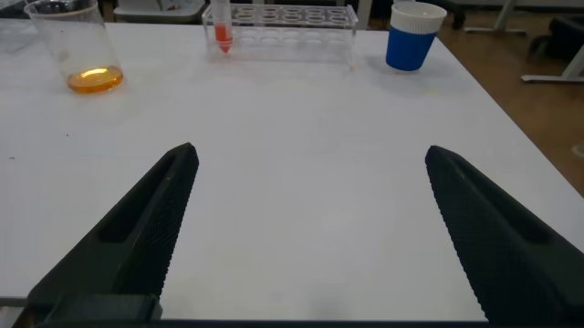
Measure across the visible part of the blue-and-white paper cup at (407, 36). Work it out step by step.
Physical span ≈ 6.4 cm
Endpoints: (389, 34), (433, 39)
Apparent span = √((433 - 389)² + (39 - 34)²) = 44 px
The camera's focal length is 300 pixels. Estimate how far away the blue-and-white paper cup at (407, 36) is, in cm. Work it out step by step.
Distance = focal length × physical span / apparent span = 300 × 6.4 / 44 = 43.6 cm
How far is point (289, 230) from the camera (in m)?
0.266
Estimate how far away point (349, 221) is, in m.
0.274
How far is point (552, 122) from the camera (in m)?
1.659
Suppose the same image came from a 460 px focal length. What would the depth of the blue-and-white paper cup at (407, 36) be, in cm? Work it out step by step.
Distance = focal length × physical span / apparent span = 460 × 6.4 / 44 = 66.9 cm
